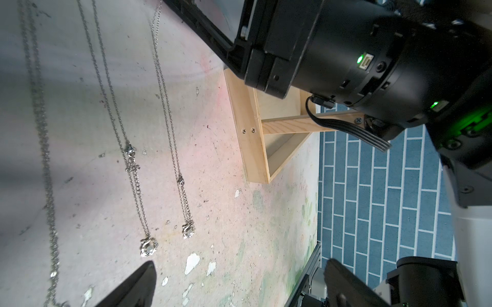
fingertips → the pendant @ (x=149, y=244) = 9.9 centimetres
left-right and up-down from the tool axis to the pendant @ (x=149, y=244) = left: 8.0 centimetres / down: 3.9 centimetres
